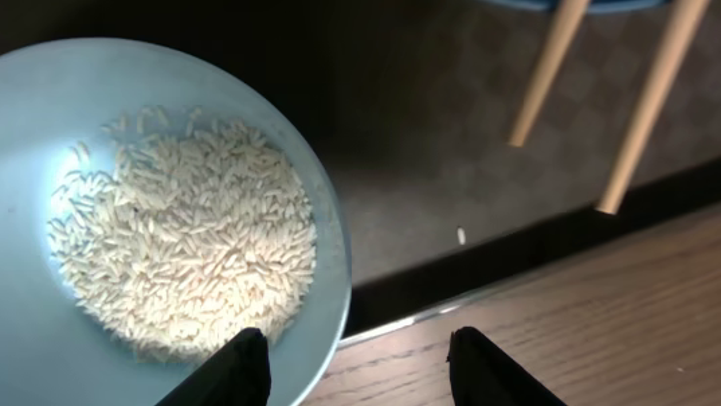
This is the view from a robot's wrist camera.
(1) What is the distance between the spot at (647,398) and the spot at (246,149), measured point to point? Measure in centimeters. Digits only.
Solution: 20.3
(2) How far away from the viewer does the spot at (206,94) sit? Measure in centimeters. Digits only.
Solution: 13.5
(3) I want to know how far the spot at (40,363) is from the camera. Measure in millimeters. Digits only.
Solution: 137
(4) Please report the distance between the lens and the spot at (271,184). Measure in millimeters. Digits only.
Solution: 146
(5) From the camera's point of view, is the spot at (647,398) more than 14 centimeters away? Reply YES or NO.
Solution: YES
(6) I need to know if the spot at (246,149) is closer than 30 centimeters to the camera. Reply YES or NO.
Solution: YES
